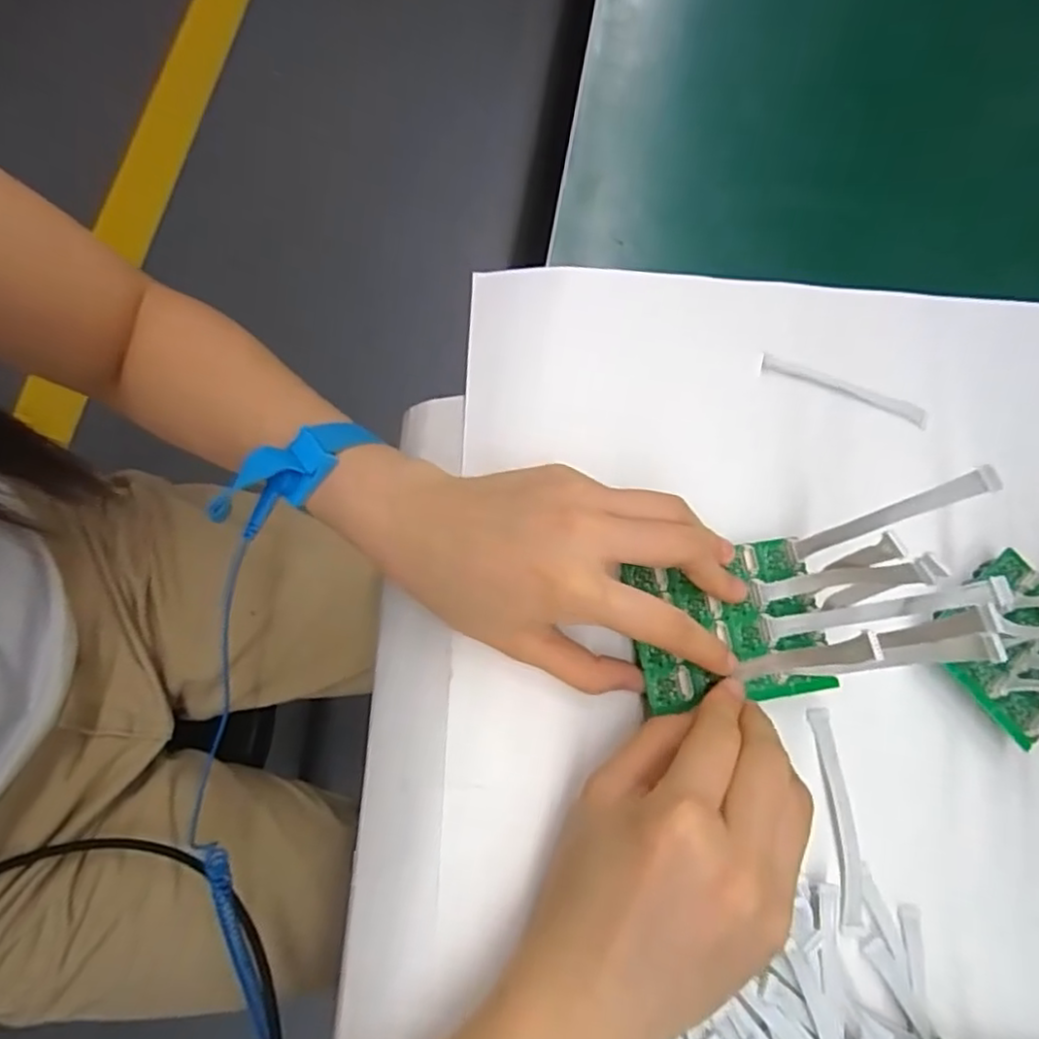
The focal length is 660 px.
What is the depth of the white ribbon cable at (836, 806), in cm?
28.9
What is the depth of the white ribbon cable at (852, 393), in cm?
35.0
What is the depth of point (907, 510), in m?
0.262
